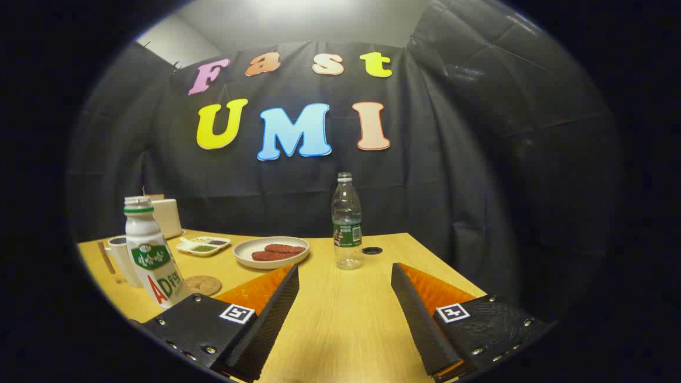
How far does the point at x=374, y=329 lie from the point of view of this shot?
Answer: Estimated at 166 millimetres.
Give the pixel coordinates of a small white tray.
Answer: x=203, y=245
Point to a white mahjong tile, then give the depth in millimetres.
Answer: This photo doesn't show any white mahjong tile.
